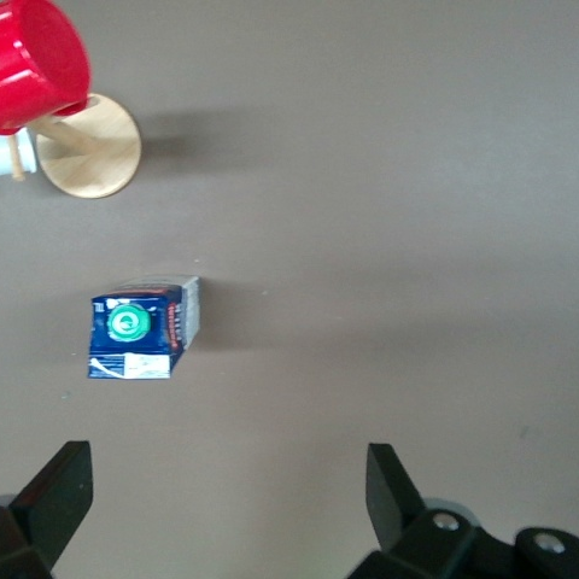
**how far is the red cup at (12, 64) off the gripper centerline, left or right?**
13.7 centimetres to the left

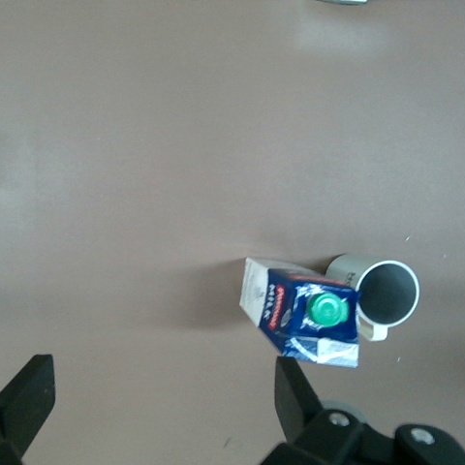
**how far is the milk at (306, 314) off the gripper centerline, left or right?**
12.1 centimetres to the right

